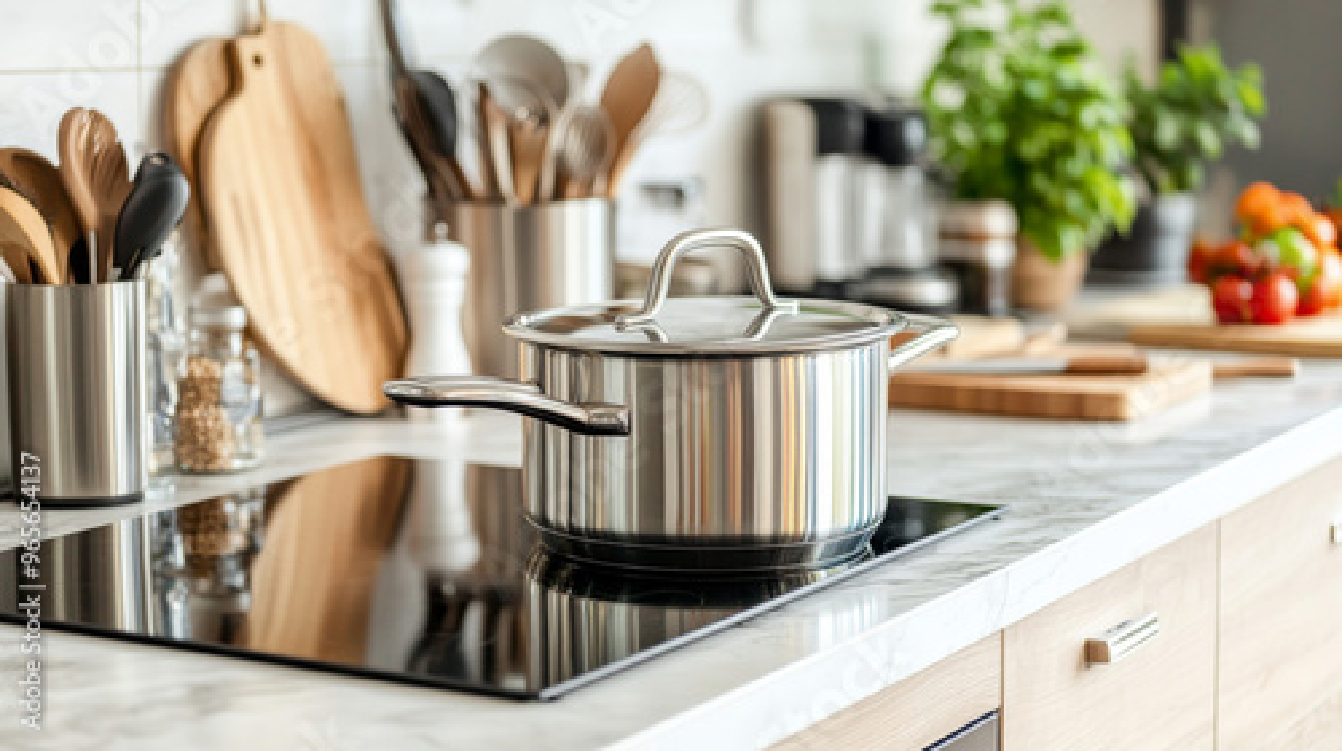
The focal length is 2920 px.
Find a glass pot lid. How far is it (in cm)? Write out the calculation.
Location: (709, 315)
Opposite edges: (505, 325), (897, 315)
Apparent size = sqrt((897 - 505)**2 + (325 - 315)**2) = 392 px
Physical size ~ 22.8 cm
Depth = focal length * physical size / apparent size = 2920 * 22.8 / 392 = 169.8 cm
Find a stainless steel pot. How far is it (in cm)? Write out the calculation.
Location: (701, 419)
Opposite edges: (395, 398), (884, 419)
Apparent size = sqrt((884 - 395)**2 + (419 - 398)**2) = 489 px
Physical size ~ 27.6 cm
Depth = focal length * physical size / apparent size = 2920 * 27.6 / 489 = 164.8 cm
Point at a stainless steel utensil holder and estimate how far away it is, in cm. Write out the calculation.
Location: (530, 266)
Opposite edges: (465, 328), (602, 199)
Apparent size = sqrt((602 - 465)**2 + (328 - 199)**2) = 188 px
Physical size ~ 14.4 cm
Depth = focal length * physical size / apparent size = 2920 * 14.4 / 188 = 223.7 cm
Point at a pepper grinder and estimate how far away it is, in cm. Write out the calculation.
Location: (436, 309)
Opposite edges: (436, 223), (436, 419)
Apparent size = 419 - 223 = 196 px
Physical size ~ 14.7 cm
Depth = focal length * physical size / apparent size = 2920 * 14.7 / 196 = 219.0 cm
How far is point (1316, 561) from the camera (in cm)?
219.7
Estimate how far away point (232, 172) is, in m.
2.075
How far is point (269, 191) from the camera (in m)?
2.113
